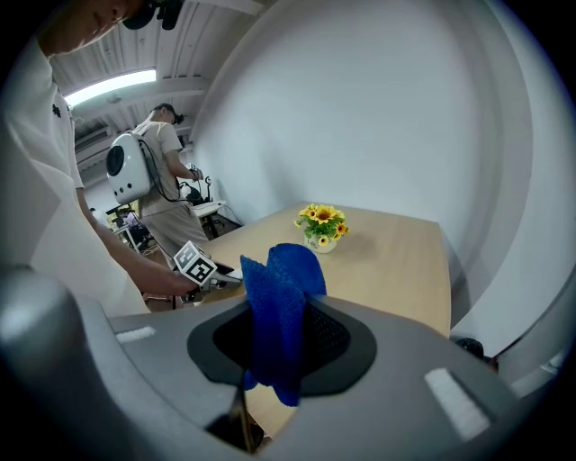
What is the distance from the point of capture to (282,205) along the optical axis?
1.401m

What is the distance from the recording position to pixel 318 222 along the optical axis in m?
0.434

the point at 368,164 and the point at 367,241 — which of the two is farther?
the point at 368,164

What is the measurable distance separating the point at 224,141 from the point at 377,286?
232.2 cm

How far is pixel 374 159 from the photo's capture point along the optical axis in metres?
0.647

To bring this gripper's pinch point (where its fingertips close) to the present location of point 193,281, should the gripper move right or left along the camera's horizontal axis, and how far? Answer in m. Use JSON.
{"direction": "left", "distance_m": 0.235}

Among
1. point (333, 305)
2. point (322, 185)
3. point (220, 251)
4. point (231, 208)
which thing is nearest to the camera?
point (333, 305)

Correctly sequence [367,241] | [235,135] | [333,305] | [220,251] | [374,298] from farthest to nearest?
[235,135], [220,251], [367,241], [374,298], [333,305]

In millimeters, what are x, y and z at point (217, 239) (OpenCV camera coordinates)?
(-398, 59, 718)

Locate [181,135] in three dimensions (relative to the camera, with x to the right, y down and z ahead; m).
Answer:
(-3.201, -2.804, 2.985)

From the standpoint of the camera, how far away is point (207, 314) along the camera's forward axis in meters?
0.061

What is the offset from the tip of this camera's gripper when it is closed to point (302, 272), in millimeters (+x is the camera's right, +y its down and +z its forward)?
(19, -17, 3)

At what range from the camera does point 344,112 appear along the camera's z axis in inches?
25.03

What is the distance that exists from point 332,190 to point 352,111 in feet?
1.734

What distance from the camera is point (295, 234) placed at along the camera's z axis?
651mm

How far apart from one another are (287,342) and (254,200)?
1.794 meters

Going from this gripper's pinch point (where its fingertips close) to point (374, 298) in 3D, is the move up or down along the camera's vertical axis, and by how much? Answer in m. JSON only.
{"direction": "down", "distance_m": 0.119}

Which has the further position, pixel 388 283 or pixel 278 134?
pixel 278 134

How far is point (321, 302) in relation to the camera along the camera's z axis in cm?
8.5

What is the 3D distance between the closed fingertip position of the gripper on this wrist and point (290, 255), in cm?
3.3

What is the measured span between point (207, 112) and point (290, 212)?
2534 mm

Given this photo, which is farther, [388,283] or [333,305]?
[388,283]

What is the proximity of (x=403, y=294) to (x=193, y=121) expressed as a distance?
432.4 cm

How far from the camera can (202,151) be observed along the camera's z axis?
8.172ft

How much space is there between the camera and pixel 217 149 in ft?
6.426

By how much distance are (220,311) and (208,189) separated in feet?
10.834

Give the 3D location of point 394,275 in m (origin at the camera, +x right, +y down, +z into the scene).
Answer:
(0.308, 0.137, 0.322)
